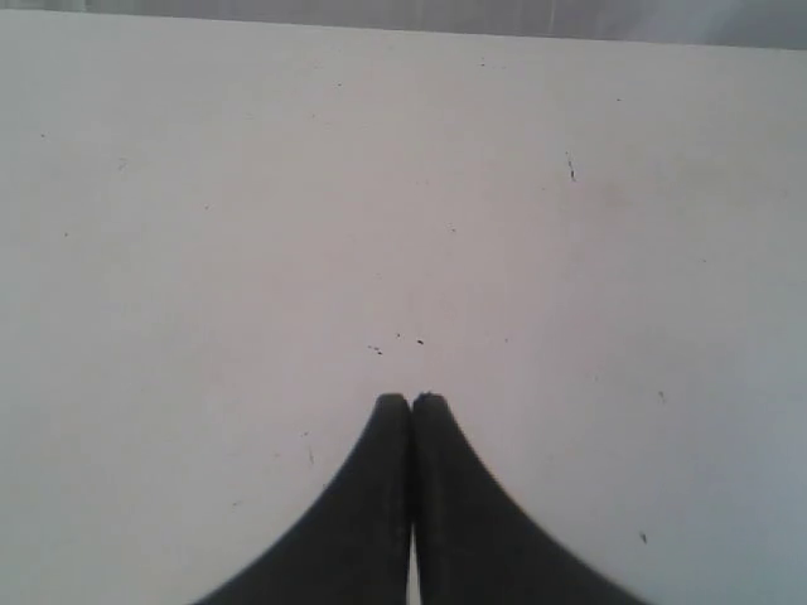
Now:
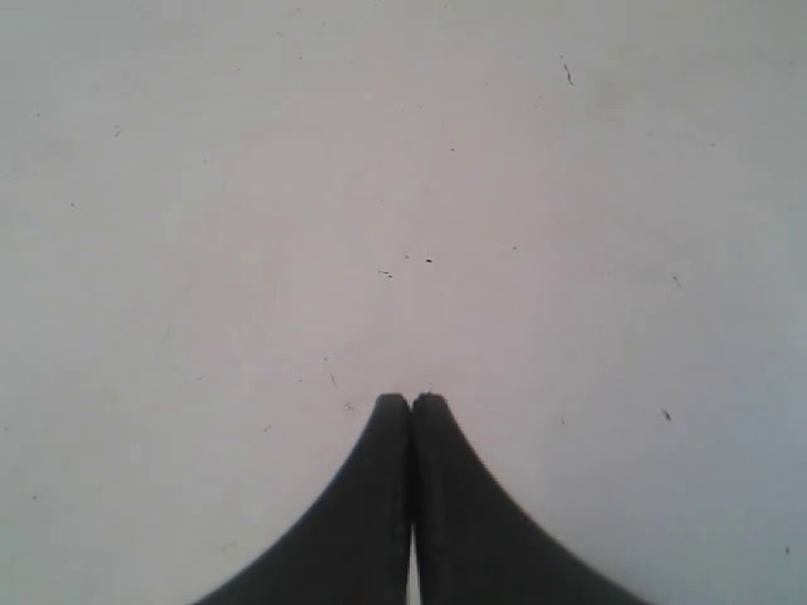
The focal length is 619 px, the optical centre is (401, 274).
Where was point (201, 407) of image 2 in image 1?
[170, 470]
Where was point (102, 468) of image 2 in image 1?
[59, 524]
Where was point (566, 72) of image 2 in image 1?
[570, 168]
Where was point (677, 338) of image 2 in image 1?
[658, 457]
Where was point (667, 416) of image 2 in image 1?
[643, 540]
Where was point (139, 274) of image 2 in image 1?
[125, 316]
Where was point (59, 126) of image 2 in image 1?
[65, 150]
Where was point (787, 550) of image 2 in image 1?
out of view
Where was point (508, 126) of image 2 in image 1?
[510, 214]
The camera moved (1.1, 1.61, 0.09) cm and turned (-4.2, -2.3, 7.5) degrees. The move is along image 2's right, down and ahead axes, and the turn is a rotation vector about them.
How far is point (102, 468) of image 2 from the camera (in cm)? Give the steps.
In image 1: (59, 524)
Lens distortion: small
Without the rotation = (59, 524) rotated by (4.2, 2.3, -7.5) degrees = (130, 507)
Shift in y = 507 - 468 = 39 px
Pixels from centre = 507 - 274 = 233 px
Depth = (focal length * move down - pixels from centre * move ahead) / shift = (619 * 1.61 - 233 * 0.09) / 39 = (996.59 - 20.97) / 39 = 975.62 / 39 = 25.0 cm
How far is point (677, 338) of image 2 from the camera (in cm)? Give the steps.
In image 1: (658, 457)
Lens distortion: small
Without the rotation = (658, 457) rotated by (4.2, 2.3, -7.5) degrees = (702, 375)
Shift in y = 375 - 338 = 37 px
Pixels from centre = 375 - 274 = 101 px
Depth = (focal length * move down - pixels from centre * move ahead) / shift = (619 * 1.61 - 101 * 0.09) / 37 = (996.59 - 9.09) / 37 = 987.5 / 37 = 26.7 cm
